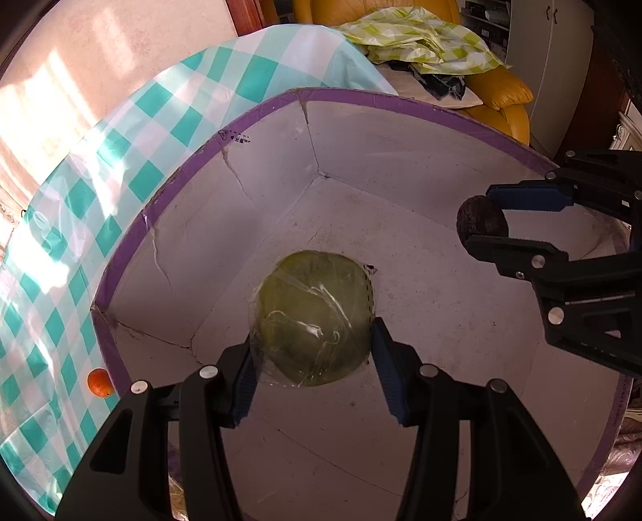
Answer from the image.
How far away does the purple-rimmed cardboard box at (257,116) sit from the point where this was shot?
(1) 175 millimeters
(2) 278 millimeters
1
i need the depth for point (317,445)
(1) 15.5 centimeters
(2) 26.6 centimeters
1
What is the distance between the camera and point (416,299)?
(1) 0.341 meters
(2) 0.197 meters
2
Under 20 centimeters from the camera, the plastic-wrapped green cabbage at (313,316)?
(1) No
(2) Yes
2
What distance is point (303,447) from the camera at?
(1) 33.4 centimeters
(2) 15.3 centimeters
2
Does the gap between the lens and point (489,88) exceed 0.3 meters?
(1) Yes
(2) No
1
